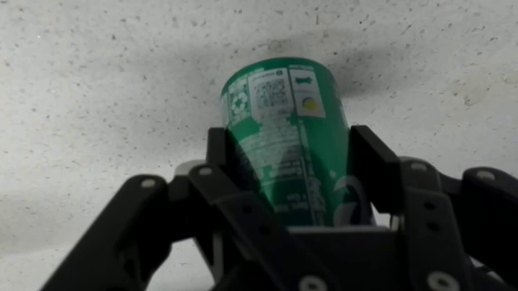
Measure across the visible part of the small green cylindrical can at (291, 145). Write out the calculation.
Real size ≈ 4.6 cm
Opposite edges: (240, 159), (347, 130)
Size in pixels = √((347 - 240)² + (159 - 130)²) = 111 px
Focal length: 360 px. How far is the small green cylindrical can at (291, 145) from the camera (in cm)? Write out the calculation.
Distance = focal length × real size / size in pixels = 360 × 4.6 / 111 = 14.9 cm
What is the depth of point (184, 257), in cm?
37.8
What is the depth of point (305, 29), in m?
0.18
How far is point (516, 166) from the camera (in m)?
0.32
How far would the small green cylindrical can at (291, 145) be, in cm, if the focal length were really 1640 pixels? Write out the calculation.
Distance = focal length × real size / size in pixels = 1640 × 4.6 / 111 = 68.0 cm
